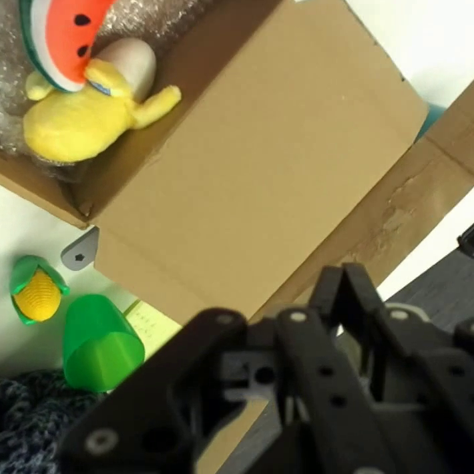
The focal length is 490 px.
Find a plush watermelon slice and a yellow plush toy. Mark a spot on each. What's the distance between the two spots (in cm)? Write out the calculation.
Plush watermelon slice: at (61, 15), depth ≈ 29.9 cm
Yellow plush toy: at (76, 122), depth ≈ 33.5 cm
Offset across the image ≈ 5.7 cm
Depth offset = 33.5 - 29.9 = 3.6 cm
Total distance = sqrt(offset across the image^2 + depth offset^2) = sqrt(5.7^2 + 3.6^2) = 6.7 cm
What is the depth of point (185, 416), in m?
0.097
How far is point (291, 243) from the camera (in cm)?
40.3
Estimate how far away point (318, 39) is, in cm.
35.3
